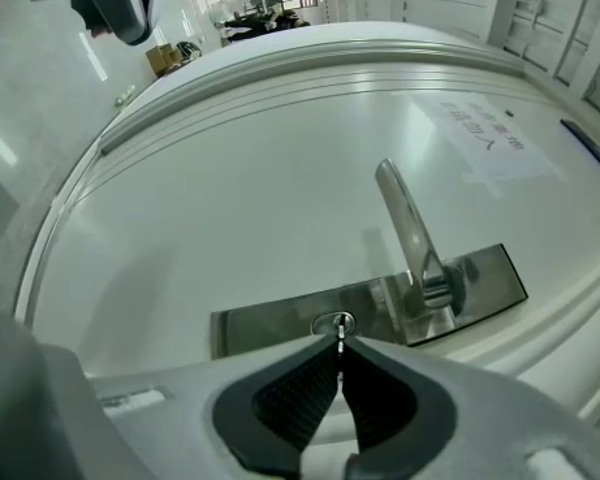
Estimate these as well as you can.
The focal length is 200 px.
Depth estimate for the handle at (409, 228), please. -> Approximately 13.1cm.
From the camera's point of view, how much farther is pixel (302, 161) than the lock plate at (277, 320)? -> 11.1cm behind.
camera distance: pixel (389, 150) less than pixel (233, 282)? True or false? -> False
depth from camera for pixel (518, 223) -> The depth is 15.2cm.
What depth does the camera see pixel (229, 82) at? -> 58.6cm from the camera.
